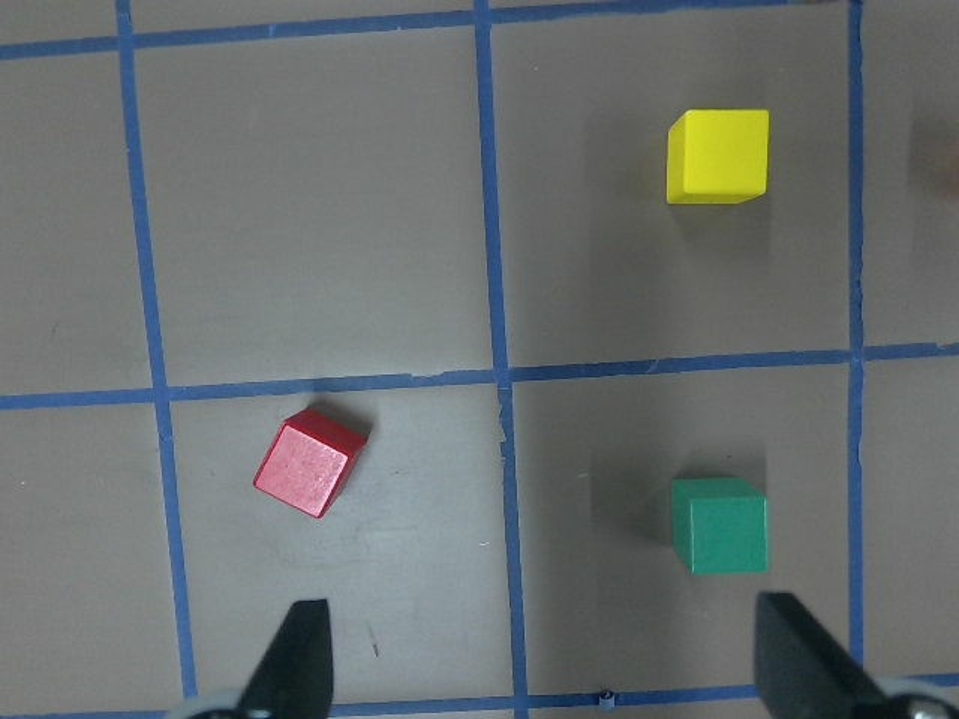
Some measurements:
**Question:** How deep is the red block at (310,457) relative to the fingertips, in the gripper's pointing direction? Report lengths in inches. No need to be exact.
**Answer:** About 11 inches

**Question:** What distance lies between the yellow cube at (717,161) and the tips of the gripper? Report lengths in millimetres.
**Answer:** About 337 millimetres

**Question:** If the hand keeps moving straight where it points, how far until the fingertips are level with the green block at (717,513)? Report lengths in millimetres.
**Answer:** About 270 millimetres

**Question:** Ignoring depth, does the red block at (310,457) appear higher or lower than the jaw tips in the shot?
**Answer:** Higher

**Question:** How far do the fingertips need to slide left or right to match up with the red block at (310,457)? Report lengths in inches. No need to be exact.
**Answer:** 5 inches to the left

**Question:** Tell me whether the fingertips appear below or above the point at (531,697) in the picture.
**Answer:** Above

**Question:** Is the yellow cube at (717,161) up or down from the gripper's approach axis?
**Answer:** Up

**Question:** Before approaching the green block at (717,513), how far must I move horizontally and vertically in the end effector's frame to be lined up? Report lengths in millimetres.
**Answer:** 131 millimetres to the right; 68 millimetres down

